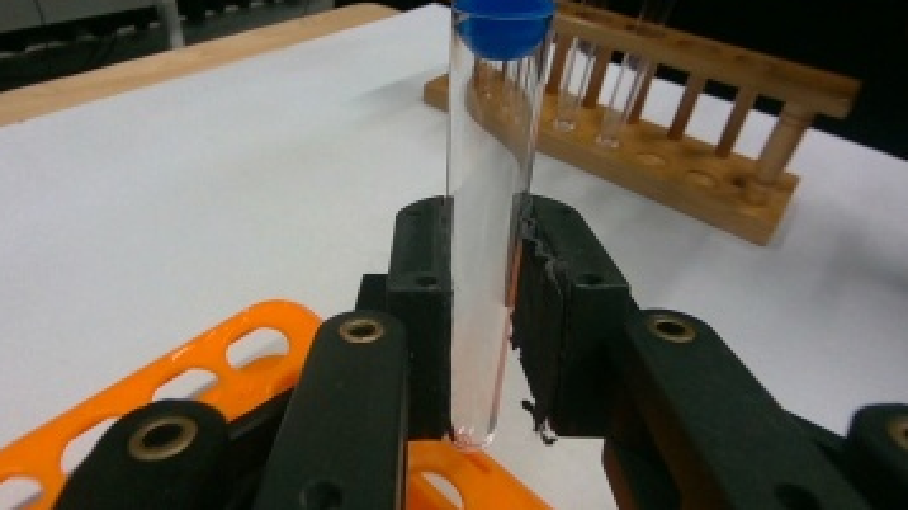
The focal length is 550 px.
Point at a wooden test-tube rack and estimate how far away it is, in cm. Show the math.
Location: (731, 189)
Opposite edges: (665, 204), (710, 40)
Size in pixels = √((710 − 665)² + (204 − 40)²) = 170 px
Physical size ≈ 9.2 cm
Depth = focal length × physical size / size in pixels = 550 × 9.2 / 170 = 29.8 cm
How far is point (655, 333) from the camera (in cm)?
7.2
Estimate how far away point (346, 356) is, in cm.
6.7
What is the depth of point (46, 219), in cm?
27.3
